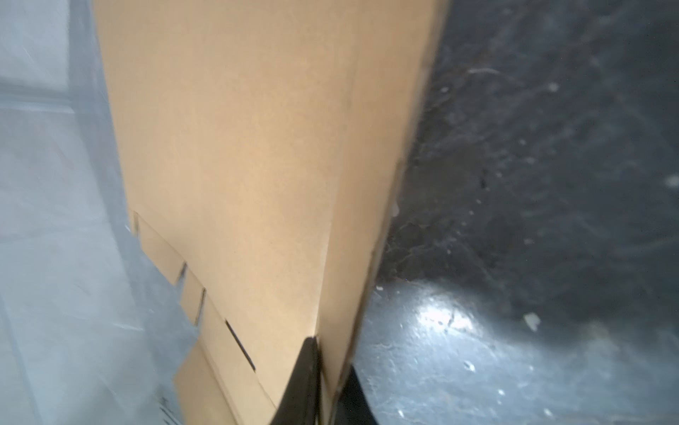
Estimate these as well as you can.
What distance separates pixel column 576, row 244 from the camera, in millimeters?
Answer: 75 mm
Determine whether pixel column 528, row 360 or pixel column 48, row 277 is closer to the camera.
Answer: pixel column 528, row 360
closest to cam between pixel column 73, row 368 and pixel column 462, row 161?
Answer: pixel column 462, row 161
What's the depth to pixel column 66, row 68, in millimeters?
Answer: 492 mm
